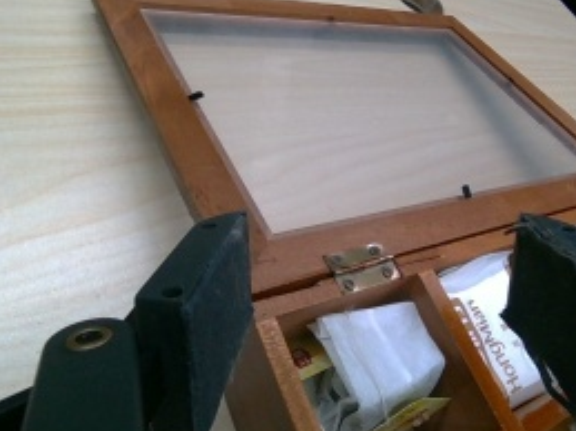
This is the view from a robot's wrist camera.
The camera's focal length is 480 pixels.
Suppose each object is pasted where the other one was. Is the white teabag seen at (385, 356) now to the right or left of the lid seen at (265, 89)?
Left.
Which image half, left or right, should the arm drop a lid in so it is on the other side from the white teabag seen at (385, 356)?
Left.
Sorting by position in the frame with the highest in the image listed first, which of the white teabag seen at (385, 356) or the lid seen at (265, 89) comes first?
The lid.
